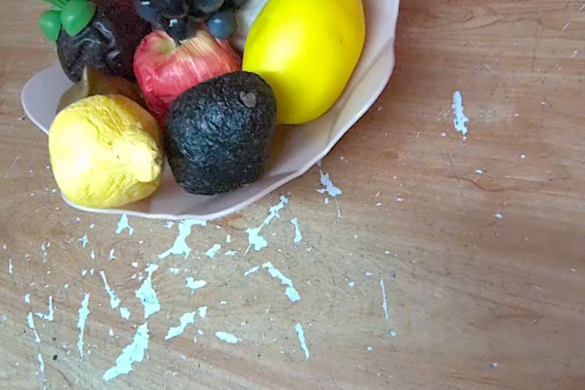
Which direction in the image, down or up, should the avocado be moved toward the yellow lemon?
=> up
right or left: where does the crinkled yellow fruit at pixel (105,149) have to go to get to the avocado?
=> right
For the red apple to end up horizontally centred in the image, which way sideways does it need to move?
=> right
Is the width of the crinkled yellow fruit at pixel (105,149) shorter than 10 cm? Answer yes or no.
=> Yes.
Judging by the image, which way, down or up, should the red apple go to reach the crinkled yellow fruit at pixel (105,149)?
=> down
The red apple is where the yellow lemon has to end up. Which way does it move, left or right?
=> left
